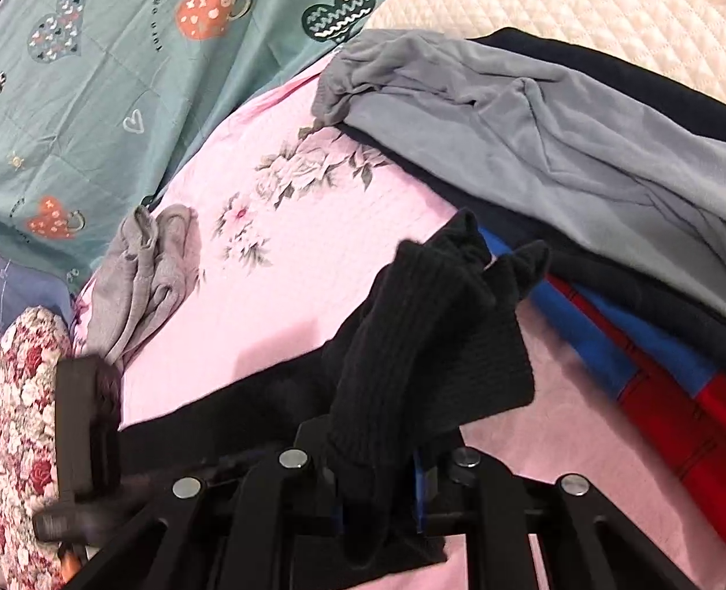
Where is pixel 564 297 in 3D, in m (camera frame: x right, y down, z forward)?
(0.110, 0.001, 0.172)

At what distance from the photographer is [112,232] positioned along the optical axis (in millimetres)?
687

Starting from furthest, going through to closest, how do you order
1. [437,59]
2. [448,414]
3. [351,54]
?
[351,54] → [437,59] → [448,414]

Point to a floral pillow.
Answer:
(21, 415)

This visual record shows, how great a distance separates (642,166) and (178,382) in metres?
0.473

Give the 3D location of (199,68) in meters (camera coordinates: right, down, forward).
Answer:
(-0.292, -0.396, 0.482)

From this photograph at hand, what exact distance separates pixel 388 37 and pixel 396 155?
0.443 feet

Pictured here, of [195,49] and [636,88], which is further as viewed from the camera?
[195,49]

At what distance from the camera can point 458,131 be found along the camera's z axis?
0.282 meters

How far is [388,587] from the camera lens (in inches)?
5.69

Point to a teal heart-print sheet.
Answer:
(125, 39)

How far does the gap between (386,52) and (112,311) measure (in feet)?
1.645

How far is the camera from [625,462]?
122 millimetres

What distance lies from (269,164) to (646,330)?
0.477 meters

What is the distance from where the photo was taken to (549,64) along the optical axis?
0.210 metres

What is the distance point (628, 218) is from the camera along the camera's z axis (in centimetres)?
15.8

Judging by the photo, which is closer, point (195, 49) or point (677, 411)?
point (677, 411)

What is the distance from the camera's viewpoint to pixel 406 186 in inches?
12.45

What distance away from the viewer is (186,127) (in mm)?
560

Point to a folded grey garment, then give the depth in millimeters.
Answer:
[148,270], 410 millimeters

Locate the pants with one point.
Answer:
(224, 415)
